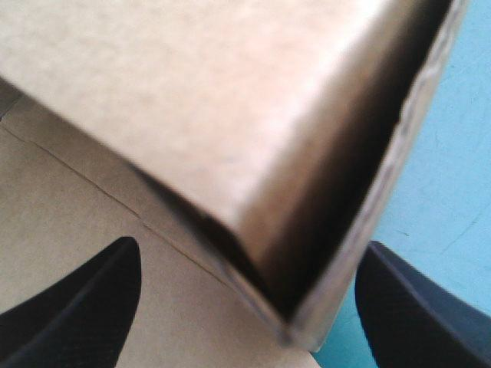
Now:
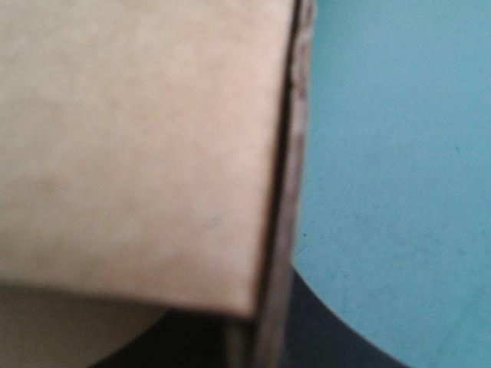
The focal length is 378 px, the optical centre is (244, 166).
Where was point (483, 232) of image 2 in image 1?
out of view
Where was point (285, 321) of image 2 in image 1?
on the gripper
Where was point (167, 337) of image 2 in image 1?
on the gripper
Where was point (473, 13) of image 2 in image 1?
out of view
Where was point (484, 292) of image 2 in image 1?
out of view
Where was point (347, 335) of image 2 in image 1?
on the gripper
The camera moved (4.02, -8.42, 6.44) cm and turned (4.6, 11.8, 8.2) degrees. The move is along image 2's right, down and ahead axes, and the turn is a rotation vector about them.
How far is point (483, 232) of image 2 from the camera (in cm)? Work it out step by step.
Match in image 1: out of view, so can't triangulate
Depth by eye ≈ 20.4 cm
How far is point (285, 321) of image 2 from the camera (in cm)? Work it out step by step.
Match in image 1: it moves with the camera, so can't triangulate
Depth by eye ≈ 7.6 cm
